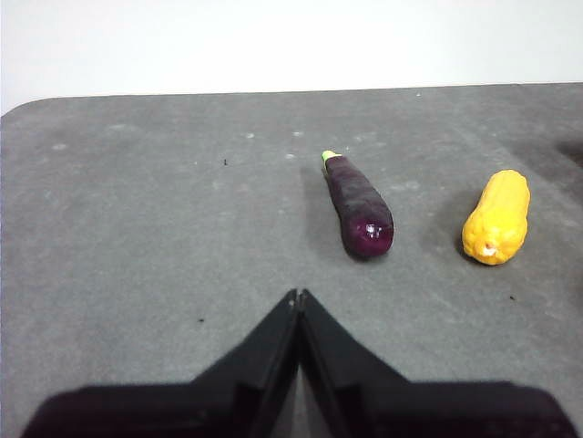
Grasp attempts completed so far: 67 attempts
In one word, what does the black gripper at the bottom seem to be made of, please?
Plastic

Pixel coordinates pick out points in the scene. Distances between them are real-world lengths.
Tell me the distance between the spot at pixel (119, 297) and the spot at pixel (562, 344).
11.7 in

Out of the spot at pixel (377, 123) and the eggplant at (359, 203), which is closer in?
the eggplant at (359, 203)

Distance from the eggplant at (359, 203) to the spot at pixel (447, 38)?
19.7 in

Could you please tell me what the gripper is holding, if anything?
Nothing, it's empty

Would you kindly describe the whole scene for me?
A dark purple eggplant with a pale green tip and a yellow, squash-like item lie on a dark grey surface. A plain white background is visible behind the surface. The black gripper shows at the bottom of the view, and there is something dark at the right edge.

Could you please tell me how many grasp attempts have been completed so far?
So far, 67 grasp attempts have been completed.

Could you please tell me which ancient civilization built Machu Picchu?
The Inca

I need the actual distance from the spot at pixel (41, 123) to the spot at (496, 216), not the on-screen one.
23.6 in

